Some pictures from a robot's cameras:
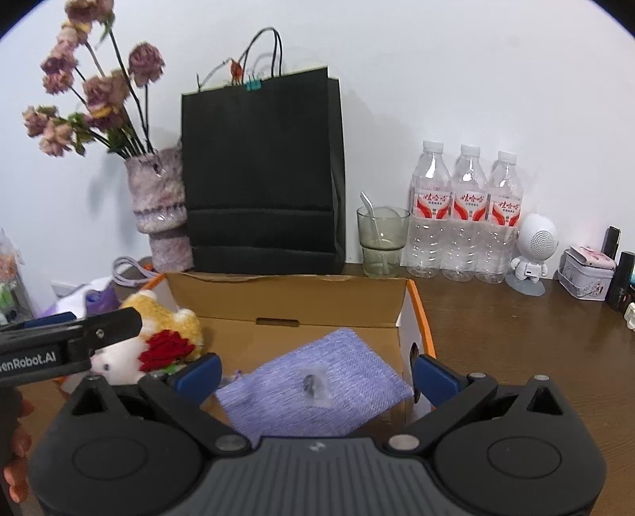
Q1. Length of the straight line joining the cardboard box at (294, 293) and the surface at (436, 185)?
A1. About 26.7 cm.

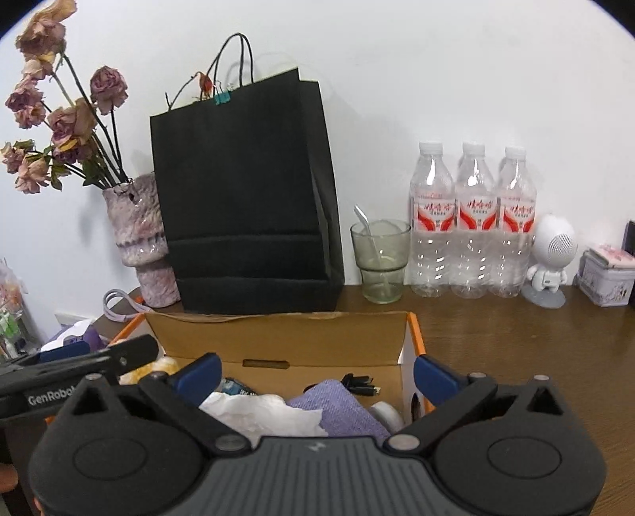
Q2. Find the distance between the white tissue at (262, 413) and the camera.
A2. I'd estimate 17.8 cm.

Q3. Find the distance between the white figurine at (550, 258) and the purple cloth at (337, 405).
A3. About 37.0 cm, straight-line.

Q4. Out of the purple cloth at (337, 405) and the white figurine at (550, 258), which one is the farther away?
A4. It would be the white figurine.

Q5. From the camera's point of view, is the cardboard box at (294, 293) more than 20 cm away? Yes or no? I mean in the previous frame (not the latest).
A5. yes

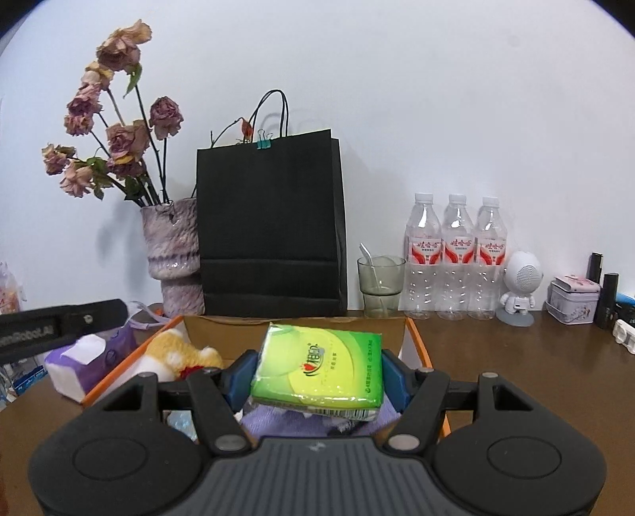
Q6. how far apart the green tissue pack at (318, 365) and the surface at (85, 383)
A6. Roughly 35.4 cm in a straight line.

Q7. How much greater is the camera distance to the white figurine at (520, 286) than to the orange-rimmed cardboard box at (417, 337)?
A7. By about 13.2 cm.

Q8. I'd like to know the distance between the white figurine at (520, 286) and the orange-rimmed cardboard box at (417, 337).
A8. Roughly 29.4 cm in a straight line.

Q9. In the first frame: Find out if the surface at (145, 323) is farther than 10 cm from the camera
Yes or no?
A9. yes

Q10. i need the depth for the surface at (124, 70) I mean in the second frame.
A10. 38.2 cm, roughly.

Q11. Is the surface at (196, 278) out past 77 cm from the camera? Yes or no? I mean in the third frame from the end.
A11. no

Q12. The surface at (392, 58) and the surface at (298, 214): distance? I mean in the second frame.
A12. Close to 27.2 cm.

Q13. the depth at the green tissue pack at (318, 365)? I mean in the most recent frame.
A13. Somewhere near 13.1 cm.

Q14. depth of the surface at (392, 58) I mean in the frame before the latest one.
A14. It's about 31.7 cm away.

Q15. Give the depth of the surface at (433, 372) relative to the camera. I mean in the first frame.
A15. Close to 11.3 cm.

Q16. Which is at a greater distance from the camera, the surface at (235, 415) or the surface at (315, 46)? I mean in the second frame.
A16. Probably the surface at (315, 46).

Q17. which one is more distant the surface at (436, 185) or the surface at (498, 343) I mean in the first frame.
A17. Looks like the surface at (436, 185).

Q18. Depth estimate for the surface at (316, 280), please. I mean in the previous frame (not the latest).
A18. 38.3 cm.

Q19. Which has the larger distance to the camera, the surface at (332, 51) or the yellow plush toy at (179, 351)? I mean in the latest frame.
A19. I'd go with the surface at (332, 51).

